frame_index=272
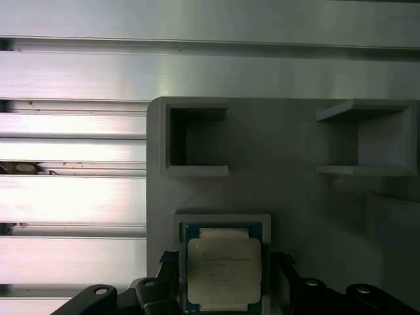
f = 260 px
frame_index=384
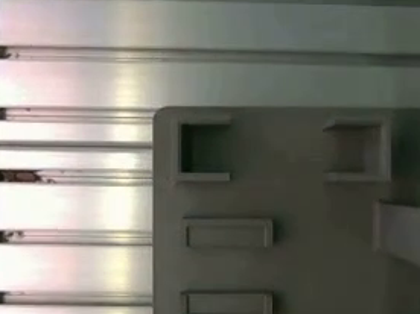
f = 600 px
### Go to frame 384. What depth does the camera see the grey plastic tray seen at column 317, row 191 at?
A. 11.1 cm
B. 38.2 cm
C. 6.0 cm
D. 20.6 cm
B. 38.2 cm

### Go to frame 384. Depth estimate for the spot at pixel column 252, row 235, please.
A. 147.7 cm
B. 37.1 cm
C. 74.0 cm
B. 37.1 cm

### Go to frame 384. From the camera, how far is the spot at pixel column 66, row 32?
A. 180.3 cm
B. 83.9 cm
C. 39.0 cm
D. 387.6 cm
C. 39.0 cm

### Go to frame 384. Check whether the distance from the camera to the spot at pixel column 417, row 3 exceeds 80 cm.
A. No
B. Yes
A. No

